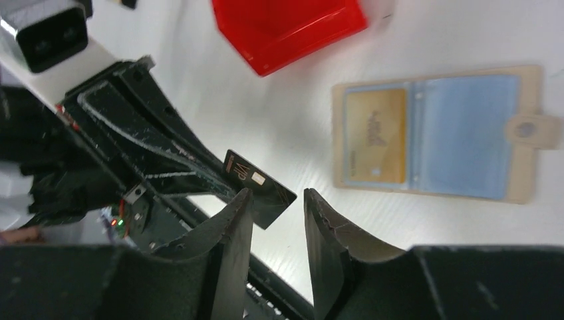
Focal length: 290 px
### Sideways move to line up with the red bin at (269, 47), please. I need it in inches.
left: 0.4 inches

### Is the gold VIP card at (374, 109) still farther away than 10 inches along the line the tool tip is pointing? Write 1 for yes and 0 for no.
0

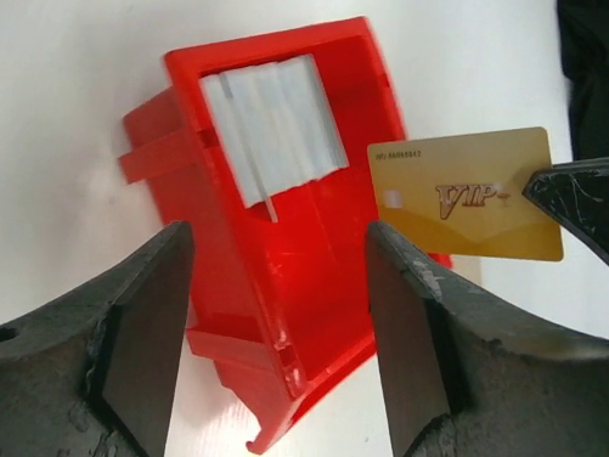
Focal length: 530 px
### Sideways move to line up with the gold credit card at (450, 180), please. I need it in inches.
right: 3.0 inches

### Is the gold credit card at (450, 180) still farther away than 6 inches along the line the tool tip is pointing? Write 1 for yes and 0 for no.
0

